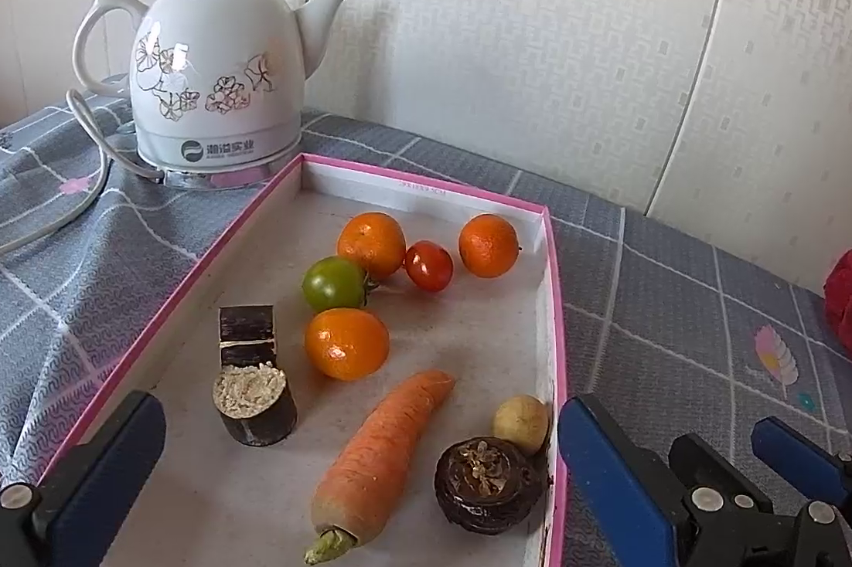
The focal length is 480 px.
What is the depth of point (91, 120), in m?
0.309
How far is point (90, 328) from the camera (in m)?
0.206
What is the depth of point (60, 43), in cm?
68.6
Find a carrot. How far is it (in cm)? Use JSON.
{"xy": [357, 493], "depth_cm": 15.0}
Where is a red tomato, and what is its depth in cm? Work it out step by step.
Location: (431, 266)
Edge pixels: (410, 247), (447, 284)
Size in the image = sqrt((447 - 410)**2 + (284 - 247)**2) = 52 px
Physical size ~ 3.0 cm
Distance from the camera = focal length * physical size / size in the image = 480 * 3.0 / 52 = 27.7 cm
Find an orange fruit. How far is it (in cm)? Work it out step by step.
Location: (345, 343)
Edge pixels: (305, 344), (389, 344)
Size in the image = 389 - 305 = 84 px
Physical size ~ 3.9 cm
Distance from the camera = focal length * physical size / size in the image = 480 * 3.9 / 84 = 22.3 cm
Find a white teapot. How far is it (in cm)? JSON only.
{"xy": [219, 60], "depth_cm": 30.7}
